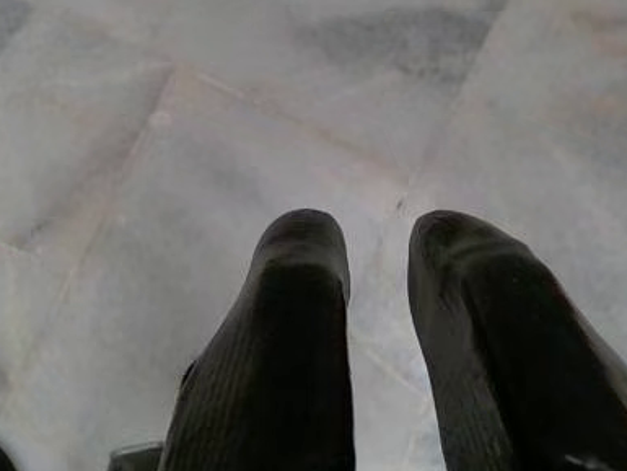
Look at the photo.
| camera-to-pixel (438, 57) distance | 69.1 centimetres |
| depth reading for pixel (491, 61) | 69.0 centimetres |
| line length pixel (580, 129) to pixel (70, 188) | 53.5 centimetres |
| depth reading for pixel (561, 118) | 68.5 centimetres |
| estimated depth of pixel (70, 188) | 68.1 centimetres |
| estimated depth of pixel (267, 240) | 9.5 centimetres |
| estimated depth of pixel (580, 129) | 68.4 centimetres |
